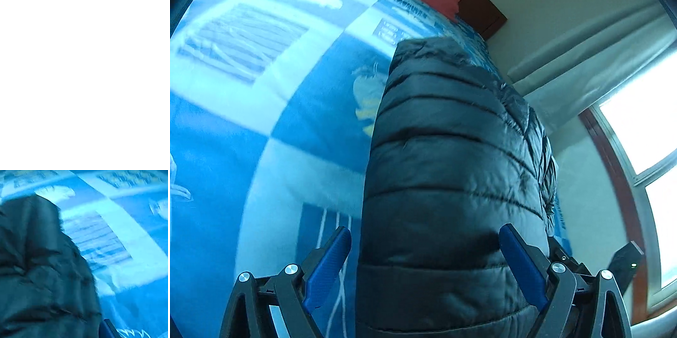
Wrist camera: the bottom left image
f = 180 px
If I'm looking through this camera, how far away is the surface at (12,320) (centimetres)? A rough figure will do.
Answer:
approx. 12 cm
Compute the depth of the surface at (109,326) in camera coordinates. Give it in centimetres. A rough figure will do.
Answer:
approx. 10 cm
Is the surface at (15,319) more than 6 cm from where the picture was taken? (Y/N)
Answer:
Y
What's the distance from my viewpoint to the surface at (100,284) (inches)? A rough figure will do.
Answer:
approx. 8 in
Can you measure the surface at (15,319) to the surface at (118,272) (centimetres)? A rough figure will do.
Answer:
approx. 13 cm
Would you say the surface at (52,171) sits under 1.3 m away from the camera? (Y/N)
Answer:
Y
